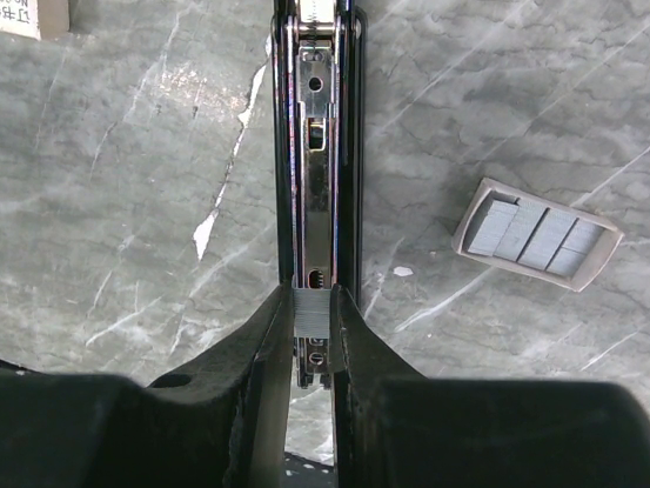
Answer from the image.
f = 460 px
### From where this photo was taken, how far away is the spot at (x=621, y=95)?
6.5 inches

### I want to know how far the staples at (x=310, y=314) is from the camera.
6.1 inches

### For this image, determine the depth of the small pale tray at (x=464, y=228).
7.0 inches

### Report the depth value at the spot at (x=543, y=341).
8.6 inches

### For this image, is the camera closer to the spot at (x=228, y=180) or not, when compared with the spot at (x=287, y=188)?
no

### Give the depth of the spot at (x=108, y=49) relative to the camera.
6.5 inches

